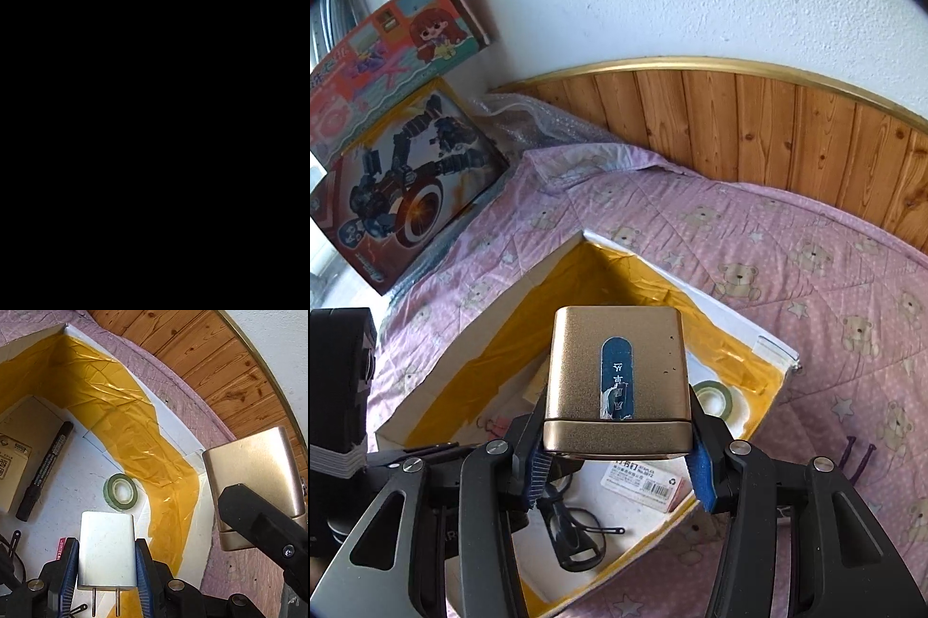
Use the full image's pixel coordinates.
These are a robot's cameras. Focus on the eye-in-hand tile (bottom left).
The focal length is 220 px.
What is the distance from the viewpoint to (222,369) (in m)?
0.492

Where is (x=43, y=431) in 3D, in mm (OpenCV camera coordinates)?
(-128, -41, 227)

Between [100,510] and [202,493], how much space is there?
120 millimetres

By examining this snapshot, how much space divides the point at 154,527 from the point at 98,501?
7.6 centimetres

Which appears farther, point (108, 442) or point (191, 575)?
point (108, 442)

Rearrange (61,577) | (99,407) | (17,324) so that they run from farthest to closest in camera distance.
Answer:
(17,324) → (99,407) → (61,577)

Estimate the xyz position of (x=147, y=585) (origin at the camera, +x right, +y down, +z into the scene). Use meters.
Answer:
(-0.001, 0.048, 0.077)

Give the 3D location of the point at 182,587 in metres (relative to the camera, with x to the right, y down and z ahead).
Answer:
(0.013, 0.047, 0.075)

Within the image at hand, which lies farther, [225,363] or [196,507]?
[225,363]

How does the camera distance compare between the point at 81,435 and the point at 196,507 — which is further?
the point at 81,435

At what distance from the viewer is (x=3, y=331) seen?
240 millimetres

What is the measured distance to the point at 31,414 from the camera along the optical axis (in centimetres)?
22.3

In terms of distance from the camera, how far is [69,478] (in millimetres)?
234

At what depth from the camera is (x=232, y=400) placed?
557 millimetres

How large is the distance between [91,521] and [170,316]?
1.572 ft

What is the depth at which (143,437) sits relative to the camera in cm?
24.5

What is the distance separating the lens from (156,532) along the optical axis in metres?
0.245

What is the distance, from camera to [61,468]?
0.231 meters

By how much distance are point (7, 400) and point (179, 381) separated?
43.9cm

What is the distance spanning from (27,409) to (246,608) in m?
0.271

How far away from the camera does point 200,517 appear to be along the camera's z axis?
209 millimetres

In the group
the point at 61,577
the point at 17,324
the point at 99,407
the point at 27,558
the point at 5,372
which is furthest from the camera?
the point at 17,324

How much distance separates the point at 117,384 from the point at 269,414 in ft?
1.719
